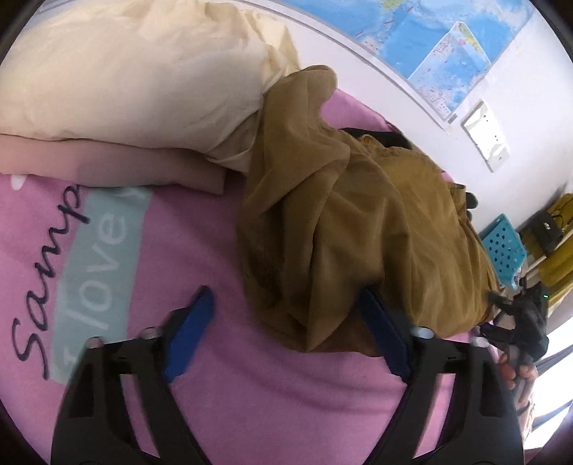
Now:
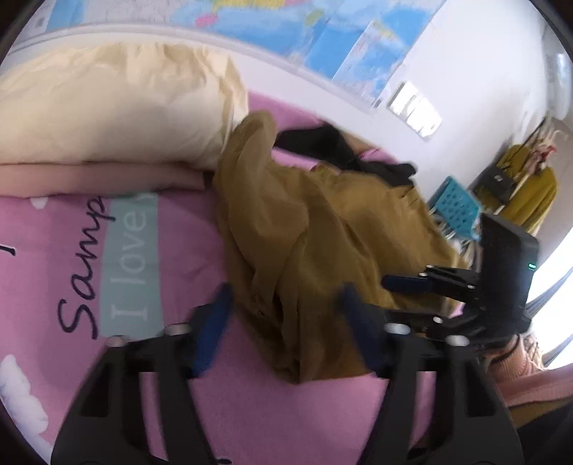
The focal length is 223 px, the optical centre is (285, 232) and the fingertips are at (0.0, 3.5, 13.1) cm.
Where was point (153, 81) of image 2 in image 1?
[176, 37]
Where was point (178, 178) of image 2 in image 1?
[185, 173]
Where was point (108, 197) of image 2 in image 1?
[88, 187]
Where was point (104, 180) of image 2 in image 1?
[82, 167]
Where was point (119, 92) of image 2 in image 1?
[123, 47]
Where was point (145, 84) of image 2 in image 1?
[164, 39]
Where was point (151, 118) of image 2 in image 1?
[158, 82]
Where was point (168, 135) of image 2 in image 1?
[178, 109]
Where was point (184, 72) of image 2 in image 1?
[221, 30]
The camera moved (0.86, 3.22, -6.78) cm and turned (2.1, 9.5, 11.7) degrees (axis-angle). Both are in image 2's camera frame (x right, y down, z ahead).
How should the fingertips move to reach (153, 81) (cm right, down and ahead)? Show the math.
Same point in image 1: (176, 37)
Lens distortion: too large to triangulate
Depth ≈ 14.7 cm
Right of the camera ≈ -12.7 cm
Down from the camera ≈ -14.5 cm
From the fingertips = (right, down, depth) - fingertips = (-12.7, -14.5, 14.7) - (0.0, 3.5, 13.1) = (-12.7, -18.0, 1.6) cm
Is that point where the fingertips would close? no
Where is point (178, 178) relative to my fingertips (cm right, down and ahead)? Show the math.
Same point in image 1: (185, 173)
Lens distortion: large, but it has little effect on this depth
Without the rotation = (185, 173) rotated by (-2.1, -9.5, -11.7) degrees = (127, 204)
Shift in x = 127 - 178 = -51 px
Pixels from centre = 127 - 285 = -158 px
Depth = (focal length * move right - pixels from centre * move ahead) / shift = (223 * 0.86 - (-158) * (-6.78)) / (-51) = (191.78 - 1071.24) / (-51) = -879.46 / (-51) = 17.2 cm
Right of the camera ≈ -9.2 cm
Down from the camera ≈ -4.6 cm
From the fingertips = (right, down, depth) - fingertips = (-9.2, -4.6, 17.2) - (0.0, 3.5, 13.1) = (-9.2, -8.1, 4.1) cm
Is that point where the fingertips would close? no
